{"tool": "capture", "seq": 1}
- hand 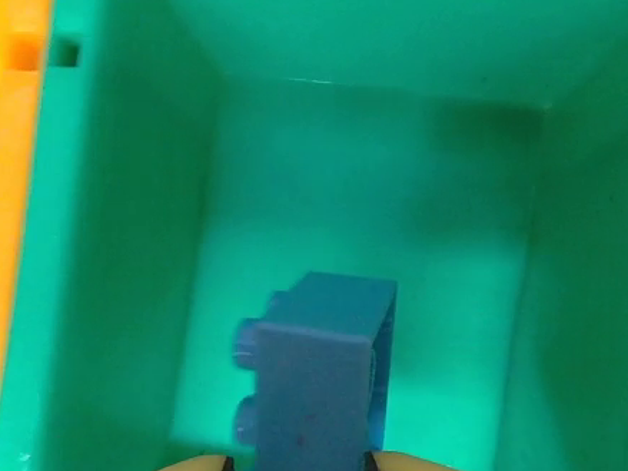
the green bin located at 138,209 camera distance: 5.1 inches
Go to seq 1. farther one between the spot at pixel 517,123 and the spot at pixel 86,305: the spot at pixel 517,123
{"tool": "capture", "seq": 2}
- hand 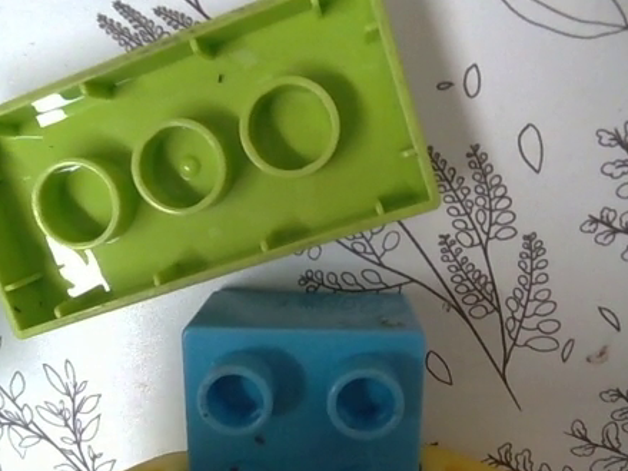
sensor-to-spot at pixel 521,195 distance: 3.4 inches
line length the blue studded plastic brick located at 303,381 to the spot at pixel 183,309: 1.2 inches
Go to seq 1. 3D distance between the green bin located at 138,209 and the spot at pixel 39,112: 1.3 inches
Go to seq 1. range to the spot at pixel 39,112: 4.0 inches
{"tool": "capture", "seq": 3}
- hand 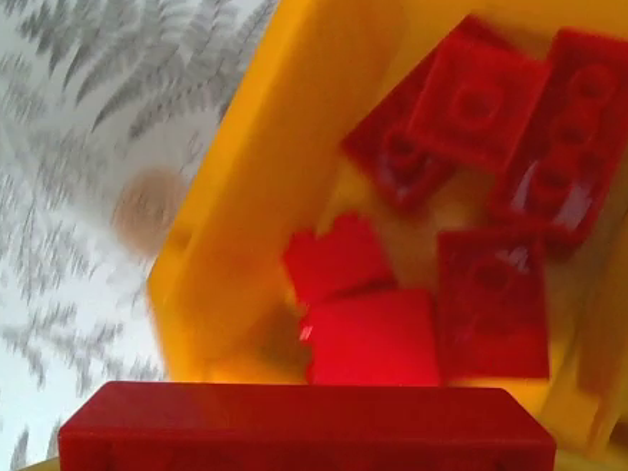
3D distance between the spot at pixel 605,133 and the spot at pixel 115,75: 8.3 inches
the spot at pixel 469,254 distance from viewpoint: 7.0 inches
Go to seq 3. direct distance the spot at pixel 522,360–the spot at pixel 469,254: 1.4 inches
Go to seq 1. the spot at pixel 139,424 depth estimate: 5.7 inches
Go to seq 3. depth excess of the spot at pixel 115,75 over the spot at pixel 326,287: 3.4 inches
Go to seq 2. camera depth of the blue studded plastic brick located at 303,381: 2.8 inches
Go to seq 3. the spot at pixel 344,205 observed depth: 8.4 inches
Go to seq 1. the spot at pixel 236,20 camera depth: 5.5 inches
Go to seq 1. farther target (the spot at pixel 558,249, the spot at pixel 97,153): the spot at pixel 558,249
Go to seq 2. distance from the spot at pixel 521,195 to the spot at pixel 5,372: 3.6 inches
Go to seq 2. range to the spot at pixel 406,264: 3.5 inches
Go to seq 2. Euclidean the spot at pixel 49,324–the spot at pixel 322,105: 2.0 inches
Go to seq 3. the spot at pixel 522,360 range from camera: 6.5 inches
